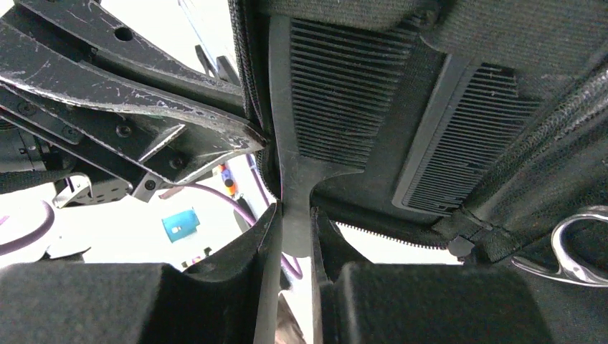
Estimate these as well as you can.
The range from the camera to the spot at pixel <568, 48> is seven centimetres.
The range from the camera to the spot at pixel <441, 100> is nine centimetres.
The range from the camera to the spot at pixel <39, 46> is thirteen centimetres.
The range from the camera to the spot at pixel <559, 113> is nine centimetres.
The range from the camera to the spot at pixel <543, 201> is eleven centimetres.
The range from the camera to the spot at pixel <448, 258> is seventeen centimetres.
The spot at pixel <91, 187> is at a depth of twenty-six centimetres.
The spot at pixel <91, 187> lies at a distance from the spot at pixel <568, 48> of about thirty-one centimetres.
